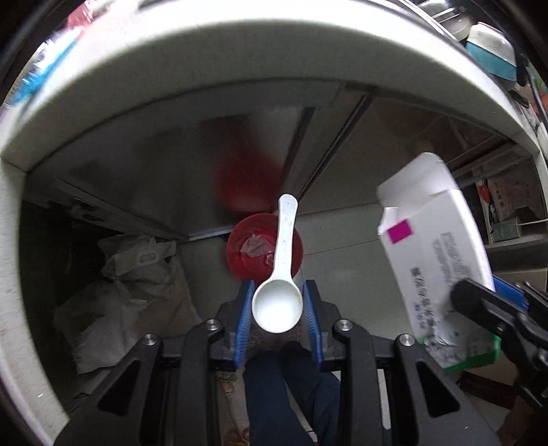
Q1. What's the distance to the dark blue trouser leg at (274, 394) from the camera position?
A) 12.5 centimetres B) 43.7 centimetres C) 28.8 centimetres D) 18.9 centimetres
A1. B) 43.7 centimetres

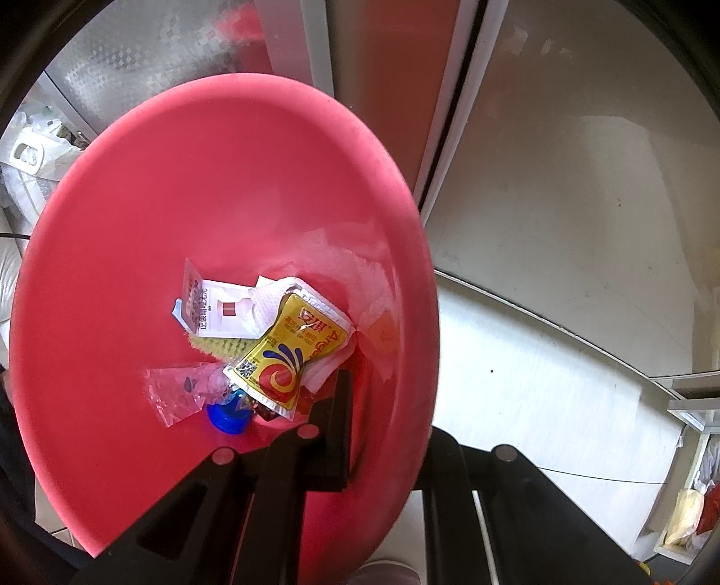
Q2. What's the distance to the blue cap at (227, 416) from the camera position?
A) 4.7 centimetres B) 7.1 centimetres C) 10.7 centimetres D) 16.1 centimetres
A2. D) 16.1 centimetres

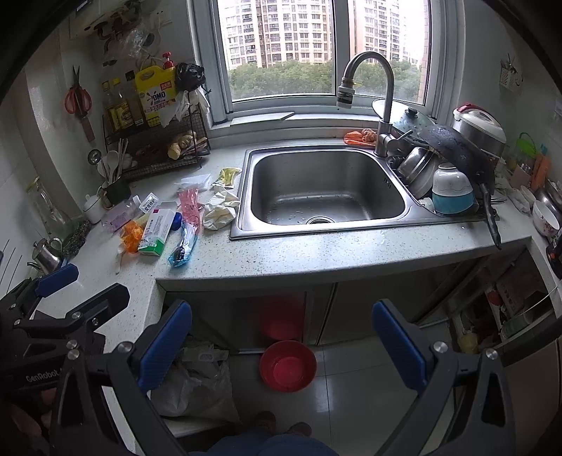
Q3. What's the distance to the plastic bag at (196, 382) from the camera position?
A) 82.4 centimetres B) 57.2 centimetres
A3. B) 57.2 centimetres

